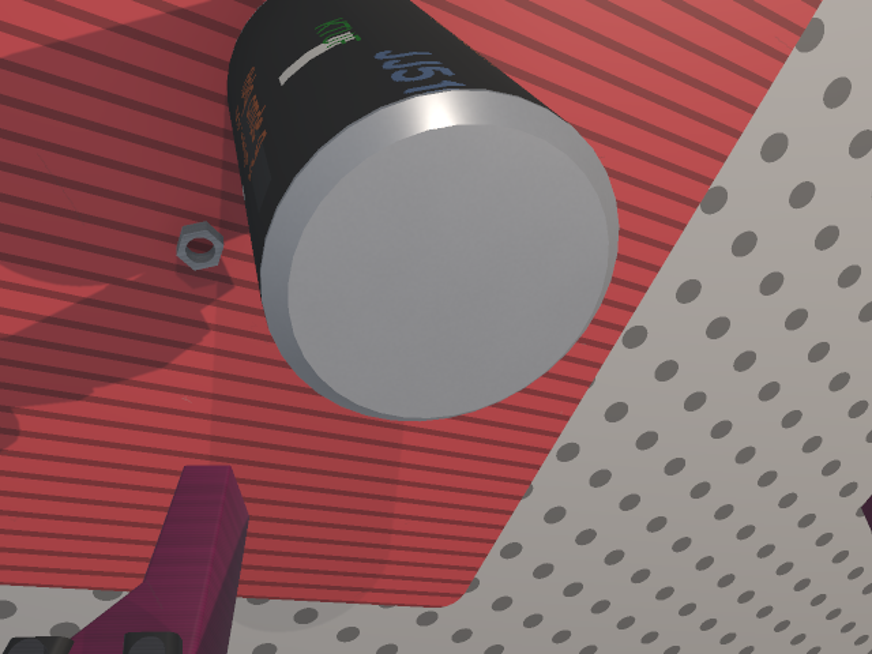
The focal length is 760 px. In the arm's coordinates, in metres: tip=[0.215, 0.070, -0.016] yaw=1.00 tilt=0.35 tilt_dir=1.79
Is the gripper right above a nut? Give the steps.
Nut: at (199, 258)
Spot straight below the gripper: (501, 381)
Gap right in the picture ≈ -0.058 m
Gap up in the picture ≈ -0.026 m (measured parallel to the ground, though from here the point appears above the landing spot)
Picture right, in the arm's axes = (cos(yaw), sin(yaw)) = (cos(1.00), sin(1.00)) = (0.540, 0.841)
Picture up, in the arm's axes = (-sin(yaw), cos(yaw)) = (-0.841, 0.540)
Move = gap right · picture right + gap up · picture up = -0.058 · (0.540, 0.841) + (-0.026) · (-0.841, 0.540) = (-0.009, -0.063) m
Goal = tip + move = (0.215, 0.070) + (-0.009, -0.063) = (0.206, 0.007) m
Distance to move = √((-0.009)² + (-0.063)²) = 0.064 m
Lined up (within 0.02 m)? 0.064 ≥ 0.02, so no
